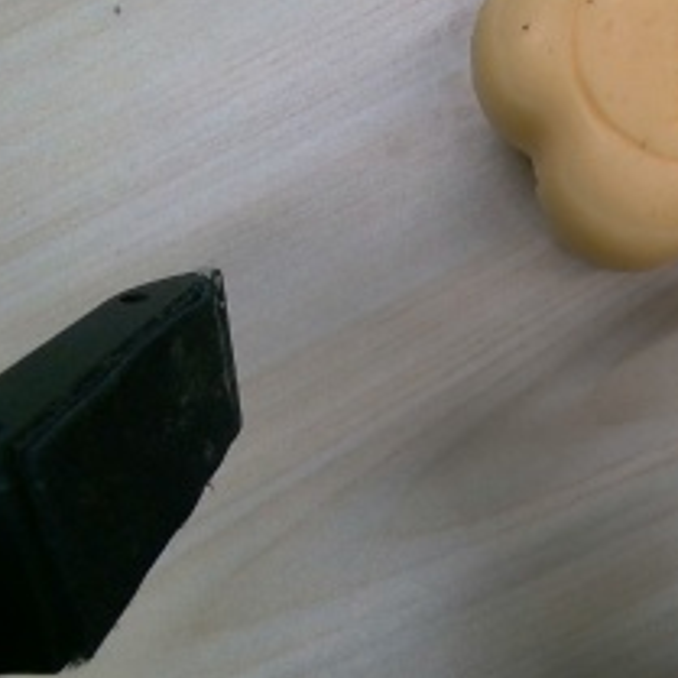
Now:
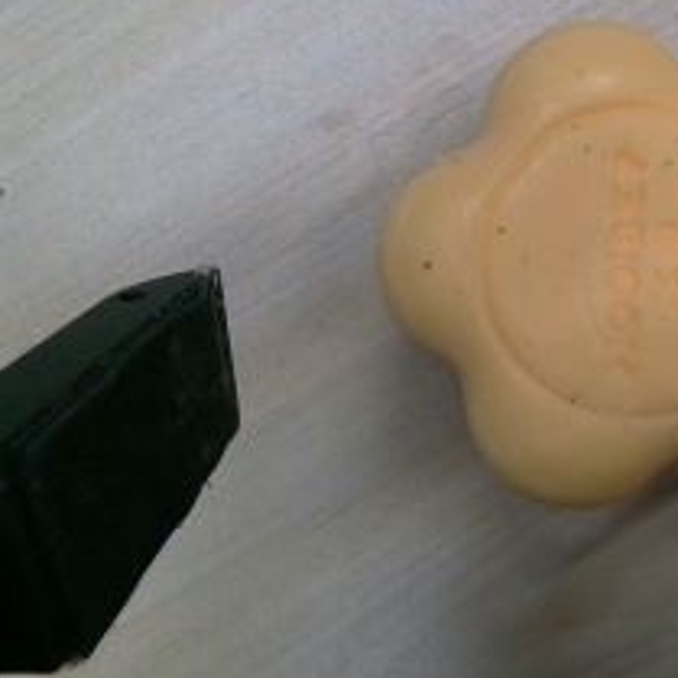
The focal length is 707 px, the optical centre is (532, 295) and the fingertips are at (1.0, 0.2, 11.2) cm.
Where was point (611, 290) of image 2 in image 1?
out of view
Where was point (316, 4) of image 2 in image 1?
out of view
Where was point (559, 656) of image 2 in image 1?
[597, 451]
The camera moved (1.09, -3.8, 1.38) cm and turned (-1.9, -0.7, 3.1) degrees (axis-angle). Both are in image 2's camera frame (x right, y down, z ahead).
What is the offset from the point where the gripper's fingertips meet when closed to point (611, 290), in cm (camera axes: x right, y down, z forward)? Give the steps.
Match in image 1: out of view, so can't triangulate
Depth: about 8.5 cm
Right of the camera = (x - centre x) * depth / focal length = (611 - 532) * 8.5 / 707 = 0.9 cm
Down from the camera = (y - centre y) * depth / focal length = (290 - 295) * 8.5 / 707 = -0.1 cm
Offset = (right, down, depth) - fingertips = (0.9, -0.1, 8.5) - (1.0, 0.2, 11.2) = (-0.1, -0.3, -2.7) cm
Between the fingers? maybe
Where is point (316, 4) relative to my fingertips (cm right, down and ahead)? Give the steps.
Match in image 1: out of view, so can't triangulate
Depth: about 12.2 cm
Right of the camera = (x - centre x) * depth / focal length = (316 - 532) * 12.2 / 707 = -3.7 cm
Down from the camera = (y - centre y) * depth / focal length = (4 - 295) * 12.2 / 707 = -5.0 cm
Offset = (right, down, depth) - fingertips = (-3.7, -5.0, 12.2) - (1.0, 0.2, 11.2) = (-4.7, -5.2, 1.0) cm
Between the fingers? no
